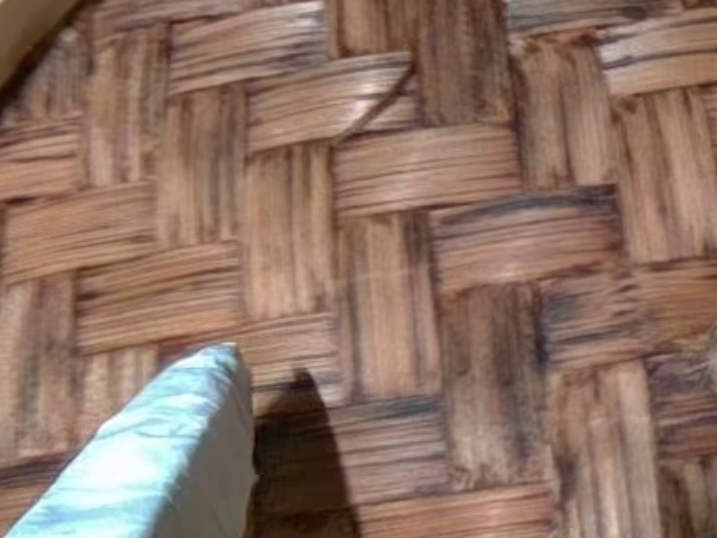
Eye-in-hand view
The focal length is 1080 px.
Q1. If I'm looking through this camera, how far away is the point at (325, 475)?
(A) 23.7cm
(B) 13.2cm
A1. (B) 13.2cm

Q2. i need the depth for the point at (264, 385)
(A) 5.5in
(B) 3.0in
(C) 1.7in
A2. (A) 5.5in

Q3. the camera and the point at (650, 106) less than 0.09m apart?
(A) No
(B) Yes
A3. (A) No

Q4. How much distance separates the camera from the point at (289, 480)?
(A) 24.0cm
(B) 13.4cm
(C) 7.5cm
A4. (B) 13.4cm

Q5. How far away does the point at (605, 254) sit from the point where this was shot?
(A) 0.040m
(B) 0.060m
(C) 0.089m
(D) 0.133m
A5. (D) 0.133m

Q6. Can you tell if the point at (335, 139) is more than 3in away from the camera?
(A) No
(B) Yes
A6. (B) Yes

